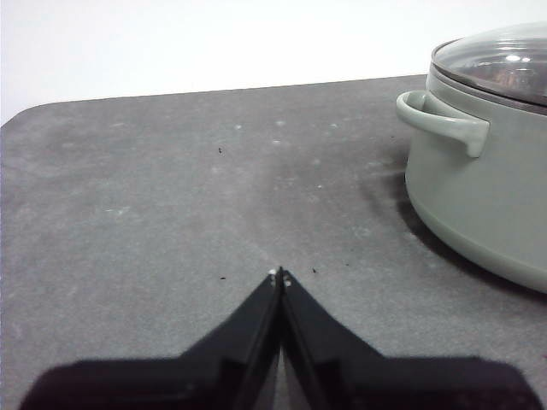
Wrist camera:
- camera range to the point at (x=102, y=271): 12.7 in
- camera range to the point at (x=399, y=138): 20.7 in
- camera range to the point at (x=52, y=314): 11.2 in
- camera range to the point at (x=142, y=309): 11.3 in
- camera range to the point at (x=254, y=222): 14.7 in
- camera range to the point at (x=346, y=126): 22.5 in
